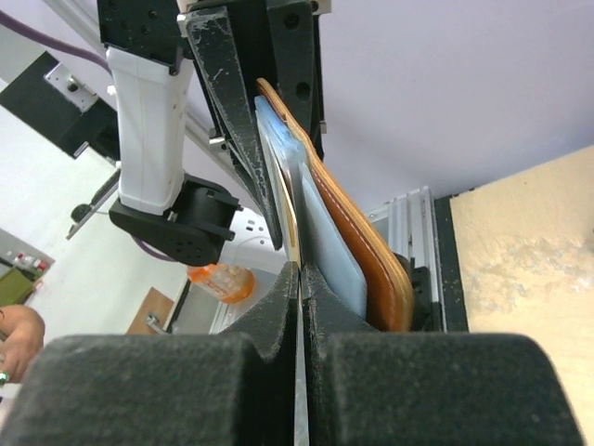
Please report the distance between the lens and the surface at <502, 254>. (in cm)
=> The surface at <502, 254> sits about 55.0 cm away.
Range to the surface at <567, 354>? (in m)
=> Approximately 0.419 m.
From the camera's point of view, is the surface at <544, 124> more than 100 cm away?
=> nope
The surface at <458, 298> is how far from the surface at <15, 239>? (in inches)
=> It comes to 101.4 in.
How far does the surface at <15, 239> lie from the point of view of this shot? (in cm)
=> Somewhere near 219.0 cm.
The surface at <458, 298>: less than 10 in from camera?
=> nope
